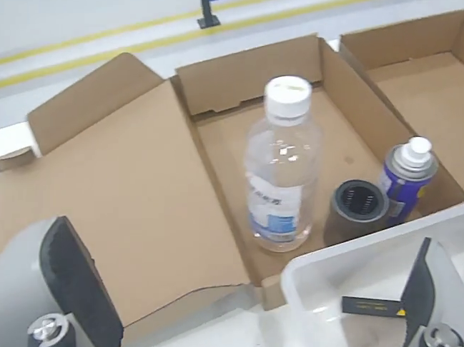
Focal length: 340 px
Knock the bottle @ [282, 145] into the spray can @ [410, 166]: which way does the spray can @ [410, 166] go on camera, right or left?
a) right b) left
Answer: a)
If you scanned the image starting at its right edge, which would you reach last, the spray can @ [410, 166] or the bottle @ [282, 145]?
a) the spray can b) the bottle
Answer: b)
